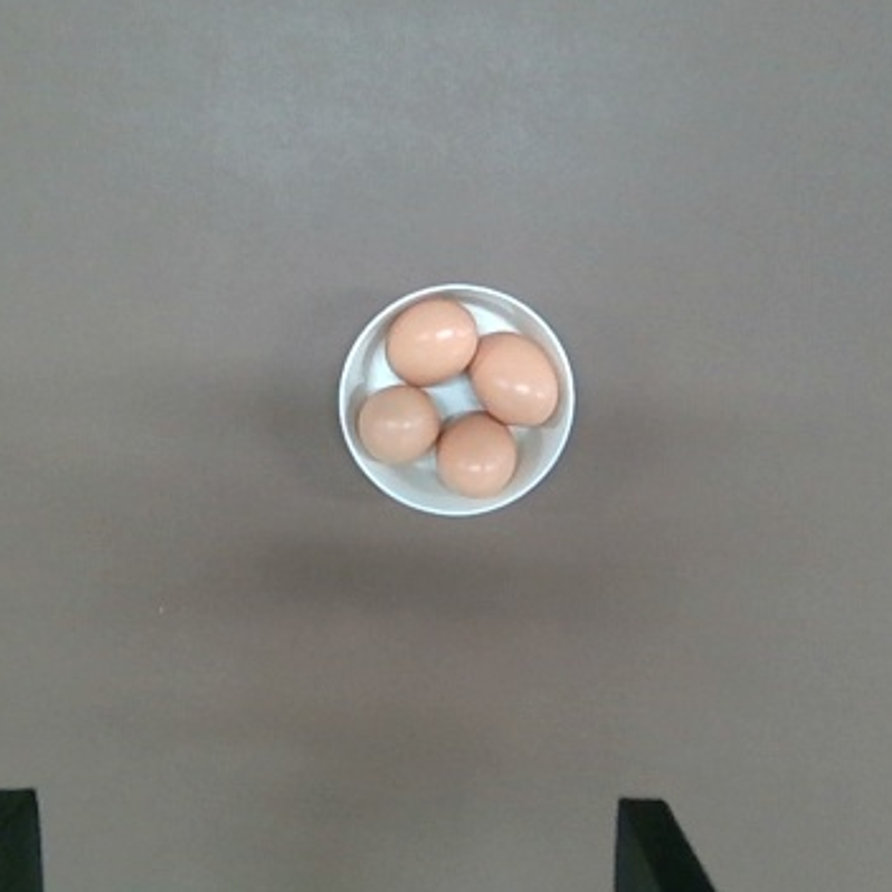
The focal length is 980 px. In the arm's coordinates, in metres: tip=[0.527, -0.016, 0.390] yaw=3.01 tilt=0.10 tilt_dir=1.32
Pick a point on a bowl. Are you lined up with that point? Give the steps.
Bowl: pixel (459, 396)
Where the gripper would land: (381, 435)
Offset right in the picture ≈ 0.041 m
Offset up in the picture ≈ 0.015 m
Picture right, in the arm's axes = (cos(yaw), sin(yaw)) = (cos(3.01), sin(3.01)) = (-0.991, 0.131)
Picture up, in the arm's axes = (-sin(yaw), cos(yaw)) = (-0.131, -0.991)
Move = offset right * picture right + offset up * picture up = 0.041 * (-0.991, 0.131) + 0.015 * (-0.131, -0.991) = (-0.043, -0.009) m
Target = tip + move = (0.527, -0.016) + (-0.043, -0.009) = (0.484, -0.025) m
Distance to move = sqrt((-0.043)^2 + (-0.009)^2) = 0.044 m
Lined up (within 0.02 m)? 0.044 >= 0.02, so no
